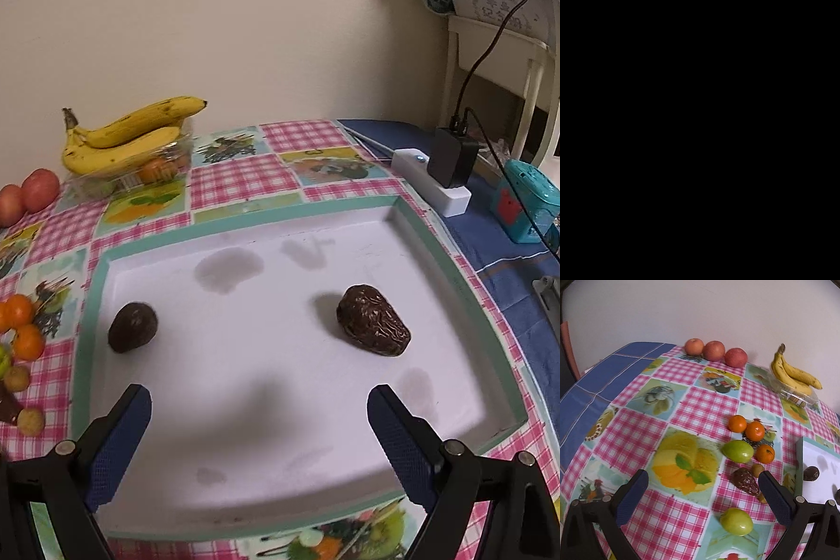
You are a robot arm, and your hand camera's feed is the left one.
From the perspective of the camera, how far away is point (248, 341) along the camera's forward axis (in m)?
0.20

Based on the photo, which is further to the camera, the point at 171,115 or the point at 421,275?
the point at 171,115

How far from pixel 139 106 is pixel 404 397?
536 millimetres

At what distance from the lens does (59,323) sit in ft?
0.72

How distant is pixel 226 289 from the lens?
0.755 ft

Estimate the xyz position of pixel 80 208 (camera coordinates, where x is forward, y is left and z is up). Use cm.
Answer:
(34.2, 28.7, 11.2)

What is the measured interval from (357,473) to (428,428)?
3.76 inches

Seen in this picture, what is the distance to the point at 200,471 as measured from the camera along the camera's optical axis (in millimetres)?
143

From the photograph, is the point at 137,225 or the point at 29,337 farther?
the point at 137,225

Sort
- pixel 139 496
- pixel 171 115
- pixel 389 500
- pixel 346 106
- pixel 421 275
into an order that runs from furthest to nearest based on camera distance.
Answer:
1. pixel 346 106
2. pixel 171 115
3. pixel 421 275
4. pixel 139 496
5. pixel 389 500

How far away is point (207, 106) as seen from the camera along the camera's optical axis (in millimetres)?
420

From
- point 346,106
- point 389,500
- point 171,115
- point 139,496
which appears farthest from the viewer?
point 346,106

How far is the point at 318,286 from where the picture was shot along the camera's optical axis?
22.8 centimetres

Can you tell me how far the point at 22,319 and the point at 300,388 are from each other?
27.2 cm

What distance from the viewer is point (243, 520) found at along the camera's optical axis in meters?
0.12

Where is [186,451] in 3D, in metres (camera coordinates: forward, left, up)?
(0.151, 0.057, -0.106)

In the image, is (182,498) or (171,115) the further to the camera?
(171,115)

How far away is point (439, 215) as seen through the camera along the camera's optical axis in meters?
0.29

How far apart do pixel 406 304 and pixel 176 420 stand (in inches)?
7.49

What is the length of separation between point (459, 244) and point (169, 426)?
31.2cm

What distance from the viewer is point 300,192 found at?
30.4cm

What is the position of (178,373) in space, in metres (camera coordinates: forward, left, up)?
(0.185, 0.069, -0.064)

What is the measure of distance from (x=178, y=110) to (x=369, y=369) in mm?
377
